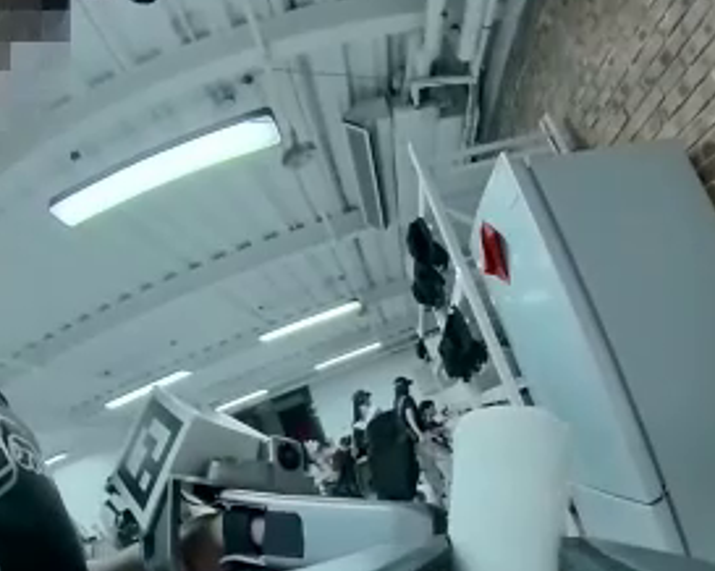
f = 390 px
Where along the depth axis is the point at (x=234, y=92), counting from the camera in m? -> ~2.35 m
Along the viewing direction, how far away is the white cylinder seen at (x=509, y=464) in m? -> ~0.10 m
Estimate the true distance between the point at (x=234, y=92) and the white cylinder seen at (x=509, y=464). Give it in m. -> ~2.66 m
